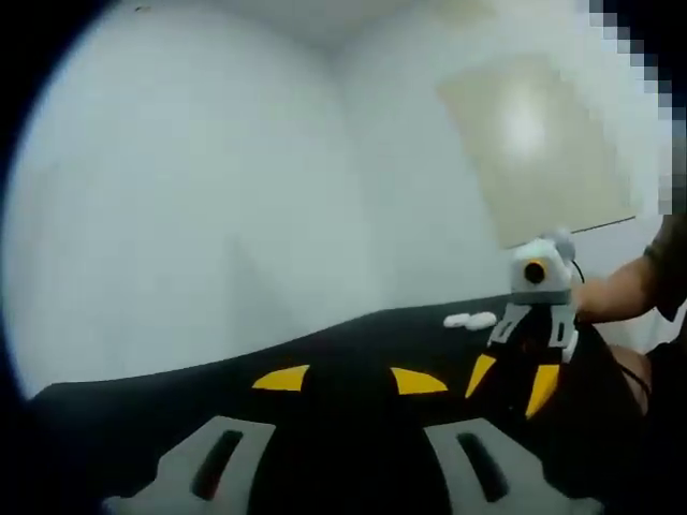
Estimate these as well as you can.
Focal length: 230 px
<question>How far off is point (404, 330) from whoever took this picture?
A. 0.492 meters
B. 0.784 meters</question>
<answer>A</answer>
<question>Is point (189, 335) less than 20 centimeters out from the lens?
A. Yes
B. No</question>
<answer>B</answer>
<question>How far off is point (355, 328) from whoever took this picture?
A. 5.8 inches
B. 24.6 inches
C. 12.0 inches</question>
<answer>B</answer>
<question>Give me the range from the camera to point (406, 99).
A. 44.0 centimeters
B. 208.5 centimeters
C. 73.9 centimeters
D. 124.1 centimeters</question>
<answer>C</answer>
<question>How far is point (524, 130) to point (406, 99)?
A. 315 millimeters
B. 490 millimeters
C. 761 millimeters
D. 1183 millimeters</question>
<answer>B</answer>
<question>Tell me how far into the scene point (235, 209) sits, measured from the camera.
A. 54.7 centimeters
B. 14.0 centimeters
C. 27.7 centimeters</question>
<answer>A</answer>
